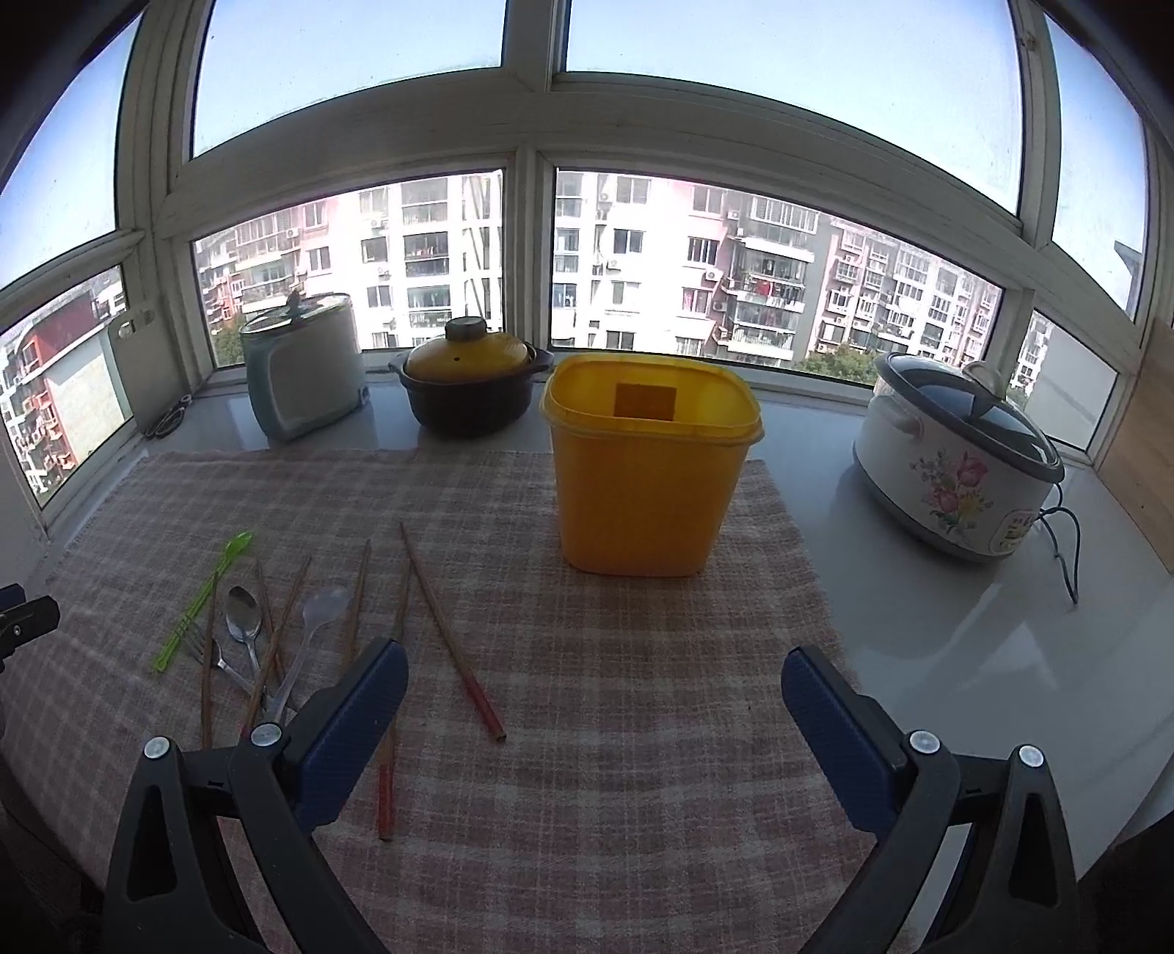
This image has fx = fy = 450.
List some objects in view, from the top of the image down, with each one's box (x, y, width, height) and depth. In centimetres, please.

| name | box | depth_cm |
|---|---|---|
| black pot yellow lid | [404, 316, 127, 68] | 45.7 |
| yellow plastic container | [541, 353, 223, 224] | 26.3 |
| plaid tablecloth | [0, 451, 870, 501] | 22.4 |
| wooden chopstick | [399, 521, 107, 221] | 26.5 |
| wooden chopstick | [340, 538, 31, 139] | 27.6 |
| wooden chopstick | [376, 558, 36, 283] | 22.4 |
| metal spoon | [266, 585, 84, 140] | 30.0 |
| metal spoon | [225, 586, 37, 93] | 27.7 |

